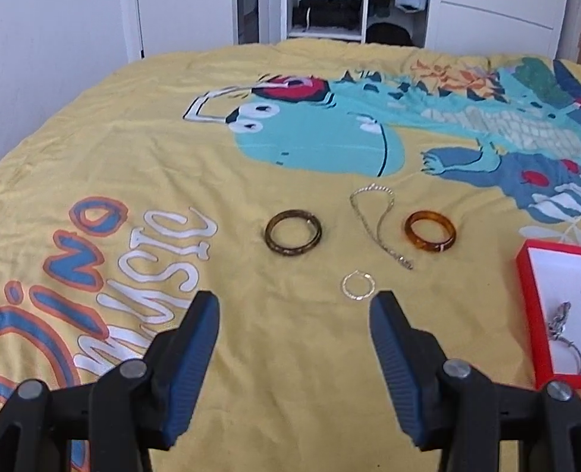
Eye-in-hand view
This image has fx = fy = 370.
Operator: Which has the larger depth value, point <310, 192> or point <355, 279>?
Robot: point <310, 192>
Operator: Which has the larger depth value, point <490, 238> or point <145, 168>?
Robot: point <145, 168>
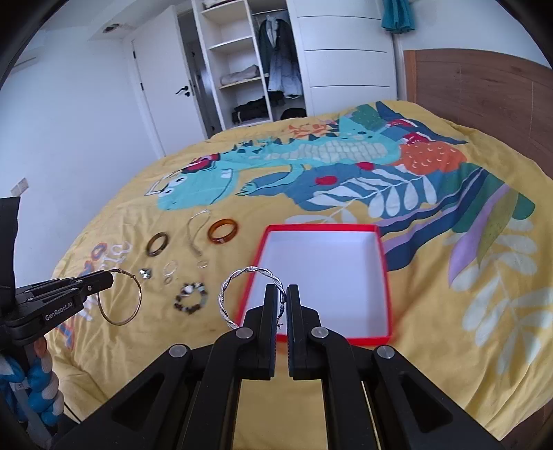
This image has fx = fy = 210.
Operator: Which has the larger depth value, point <434, 144> or point <238, 86>?
Robot: point <238, 86>
Operator: Which has the larger depth value, point <182, 253> or point <373, 106>?
Robot: point <373, 106>
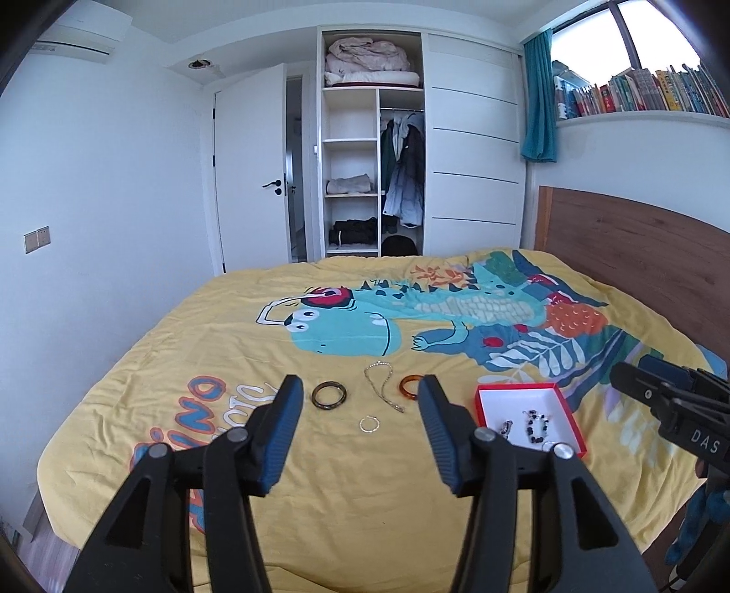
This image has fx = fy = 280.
Operator: Which has the larger depth value, point <539, 321> or point <417, 240>?
Robot: point <417, 240>
Operator: Which has the larger depth value, point <362, 136> or point <549, 195>?
Robot: point <362, 136>
